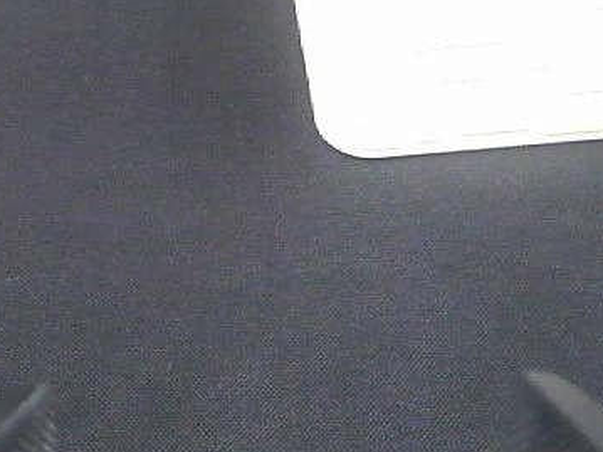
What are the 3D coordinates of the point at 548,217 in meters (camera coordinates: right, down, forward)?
(0.131, -0.004, 0.454)

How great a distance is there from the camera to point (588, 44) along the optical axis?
1.364ft

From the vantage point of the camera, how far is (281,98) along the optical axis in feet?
1.69

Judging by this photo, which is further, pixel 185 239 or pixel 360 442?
pixel 185 239

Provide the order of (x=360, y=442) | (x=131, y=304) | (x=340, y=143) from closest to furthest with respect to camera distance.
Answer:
(x=360, y=442) < (x=131, y=304) < (x=340, y=143)

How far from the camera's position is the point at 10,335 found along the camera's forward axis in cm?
40.7

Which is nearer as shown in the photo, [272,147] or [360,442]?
[360,442]

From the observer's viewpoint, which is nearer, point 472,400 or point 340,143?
point 472,400

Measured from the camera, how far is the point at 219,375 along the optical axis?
39.4cm

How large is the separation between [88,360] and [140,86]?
194 millimetres

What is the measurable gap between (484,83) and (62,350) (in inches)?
9.79

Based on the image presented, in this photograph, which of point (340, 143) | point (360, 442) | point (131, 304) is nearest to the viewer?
point (360, 442)

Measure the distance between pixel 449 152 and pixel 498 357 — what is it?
0.13 m

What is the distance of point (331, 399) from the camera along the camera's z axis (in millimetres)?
387

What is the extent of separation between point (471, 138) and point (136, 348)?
0.21m

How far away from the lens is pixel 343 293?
424mm

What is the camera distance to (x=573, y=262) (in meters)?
0.44

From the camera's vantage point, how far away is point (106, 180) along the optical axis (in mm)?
471

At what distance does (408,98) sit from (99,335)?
19.7cm

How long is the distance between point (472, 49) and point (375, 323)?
14.1cm

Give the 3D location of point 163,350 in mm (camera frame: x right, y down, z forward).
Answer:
(-66, 60, 402)

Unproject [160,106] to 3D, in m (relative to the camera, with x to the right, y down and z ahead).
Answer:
(-0.086, -0.073, 0.510)

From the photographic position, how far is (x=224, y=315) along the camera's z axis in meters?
0.41
